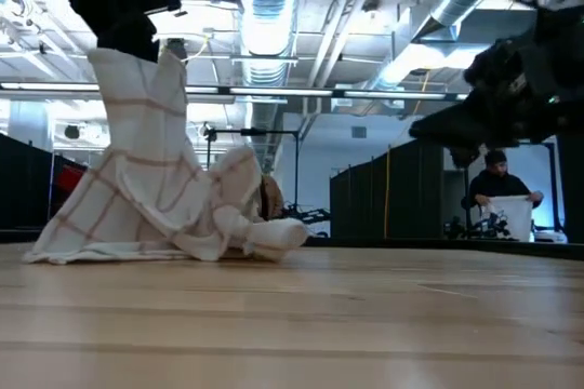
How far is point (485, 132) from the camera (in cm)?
36.2
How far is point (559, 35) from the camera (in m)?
0.376
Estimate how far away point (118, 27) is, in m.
0.340
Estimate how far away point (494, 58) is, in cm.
38.6
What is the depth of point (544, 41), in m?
0.391
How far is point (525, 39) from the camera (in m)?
0.367
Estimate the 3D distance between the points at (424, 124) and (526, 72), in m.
0.101
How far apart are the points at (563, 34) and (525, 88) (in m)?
0.137
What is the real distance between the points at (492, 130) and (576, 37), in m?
0.139
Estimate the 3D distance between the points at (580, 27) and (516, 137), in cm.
12.7
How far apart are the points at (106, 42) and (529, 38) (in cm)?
43.0
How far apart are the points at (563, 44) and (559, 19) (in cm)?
2.8
